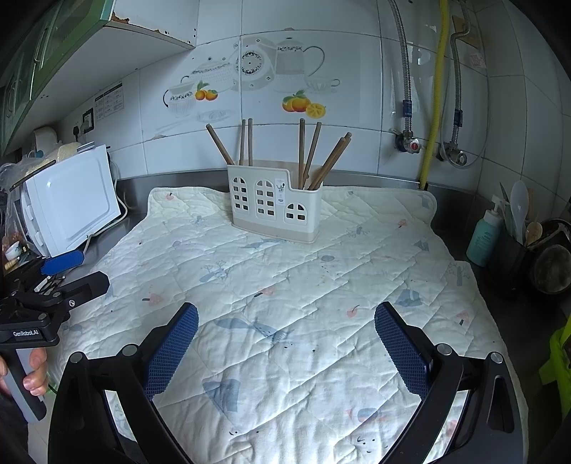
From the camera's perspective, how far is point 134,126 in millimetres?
487

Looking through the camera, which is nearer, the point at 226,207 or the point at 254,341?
the point at 254,341

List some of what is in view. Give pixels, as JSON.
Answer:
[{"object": "soap bottle", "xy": [483, 237]}]

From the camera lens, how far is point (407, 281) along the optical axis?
1.043 feet

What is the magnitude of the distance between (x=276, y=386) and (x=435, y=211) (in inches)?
20.83

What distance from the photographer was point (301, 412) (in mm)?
164

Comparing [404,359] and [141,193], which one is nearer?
[404,359]

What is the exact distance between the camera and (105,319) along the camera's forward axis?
0.784 feet

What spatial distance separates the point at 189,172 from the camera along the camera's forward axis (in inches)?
20.95

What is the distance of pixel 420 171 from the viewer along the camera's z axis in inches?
17.84

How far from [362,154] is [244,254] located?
35.0 cm

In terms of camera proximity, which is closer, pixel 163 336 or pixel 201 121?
pixel 163 336

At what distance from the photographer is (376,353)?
0.215 metres

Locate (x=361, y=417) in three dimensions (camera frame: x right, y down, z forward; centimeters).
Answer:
(7.4, 16.8, 15.2)

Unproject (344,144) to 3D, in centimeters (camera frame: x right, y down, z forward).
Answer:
(8.3, -13.8, 27.7)

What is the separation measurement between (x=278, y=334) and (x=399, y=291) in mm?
194

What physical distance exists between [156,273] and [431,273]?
1.607ft

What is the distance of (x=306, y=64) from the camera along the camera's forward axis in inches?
14.65
